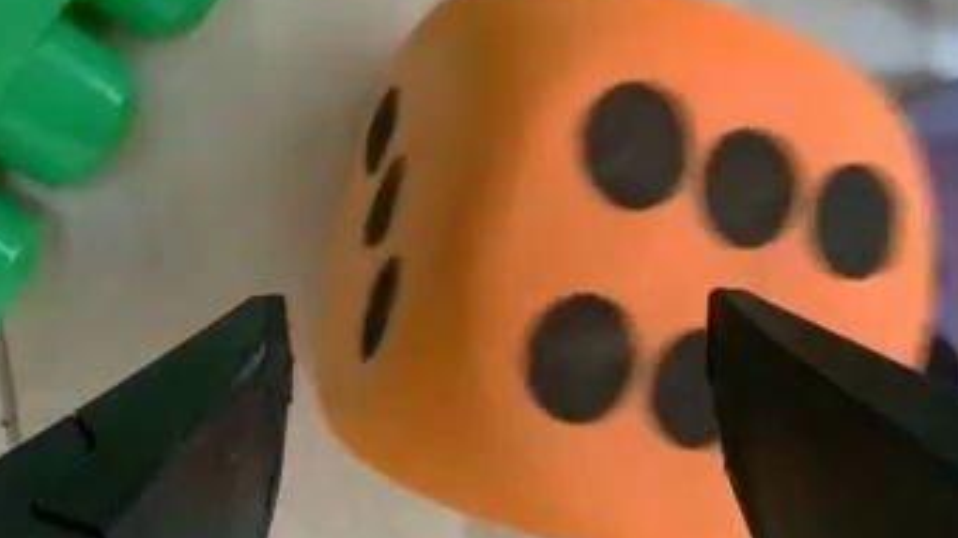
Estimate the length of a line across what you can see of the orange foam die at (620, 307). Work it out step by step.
Real size ~ 7.8 cm
Edge pixels: (549, 535), (717, 3)
Apparent size = sqrt((717 - 549)**2 + (535 - 3)**2) = 558 px
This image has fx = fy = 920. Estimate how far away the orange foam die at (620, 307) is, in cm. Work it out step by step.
Distance from the camera = focal length * real size / apparent size = 920 * 7.8 / 558 = 12.9 cm
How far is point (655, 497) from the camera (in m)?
0.122
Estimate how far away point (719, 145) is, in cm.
12.6
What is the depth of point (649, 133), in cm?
12.3
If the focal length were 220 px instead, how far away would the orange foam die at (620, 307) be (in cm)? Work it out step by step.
Distance from the camera = focal length * real size / apparent size = 220 * 7.8 / 558 = 3.1 cm
